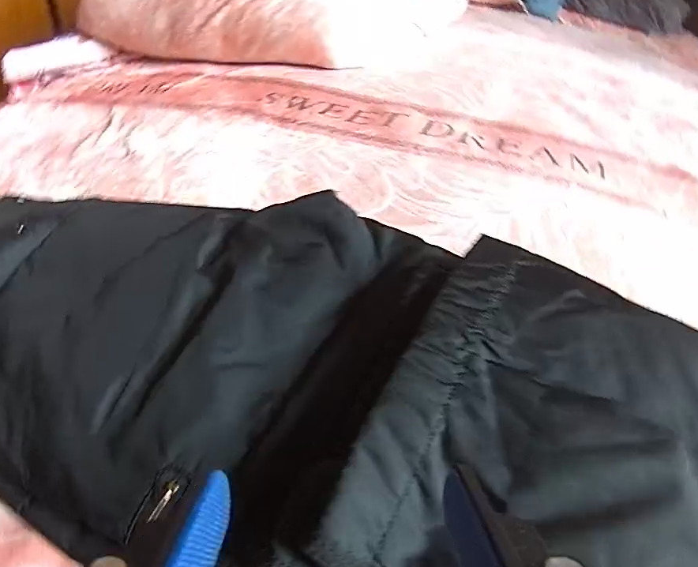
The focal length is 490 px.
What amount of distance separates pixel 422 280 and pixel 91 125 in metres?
0.54

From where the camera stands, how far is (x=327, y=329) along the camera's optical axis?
0.24 meters

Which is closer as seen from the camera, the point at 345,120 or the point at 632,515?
the point at 632,515

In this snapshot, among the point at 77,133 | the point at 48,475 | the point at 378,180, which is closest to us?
the point at 48,475

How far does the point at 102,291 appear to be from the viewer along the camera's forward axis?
26.0 centimetres

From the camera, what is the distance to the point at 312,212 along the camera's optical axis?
11.60 inches

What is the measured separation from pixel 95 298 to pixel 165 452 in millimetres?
115

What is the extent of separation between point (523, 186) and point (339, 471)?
345mm

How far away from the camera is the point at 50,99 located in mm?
692

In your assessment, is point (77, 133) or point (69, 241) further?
point (77, 133)

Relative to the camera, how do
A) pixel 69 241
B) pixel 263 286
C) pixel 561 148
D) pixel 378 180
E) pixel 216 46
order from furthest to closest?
pixel 216 46, pixel 561 148, pixel 378 180, pixel 69 241, pixel 263 286

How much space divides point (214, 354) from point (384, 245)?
0.390 feet

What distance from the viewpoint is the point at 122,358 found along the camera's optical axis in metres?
0.23

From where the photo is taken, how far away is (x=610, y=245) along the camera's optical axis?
0.36 meters

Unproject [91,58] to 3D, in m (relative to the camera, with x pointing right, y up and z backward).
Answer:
(-0.518, 0.489, -0.826)

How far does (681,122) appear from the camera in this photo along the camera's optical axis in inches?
24.87

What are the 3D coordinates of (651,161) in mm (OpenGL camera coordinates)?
(367, 163, -497)

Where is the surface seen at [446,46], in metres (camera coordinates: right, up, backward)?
(0.177, 0.439, -0.803)

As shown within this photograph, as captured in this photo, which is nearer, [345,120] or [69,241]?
[69,241]

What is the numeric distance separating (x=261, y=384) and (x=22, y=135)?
2.084 feet

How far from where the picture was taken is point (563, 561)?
6.7 centimetres

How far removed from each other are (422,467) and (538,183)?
344mm

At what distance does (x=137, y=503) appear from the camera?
0.18 m
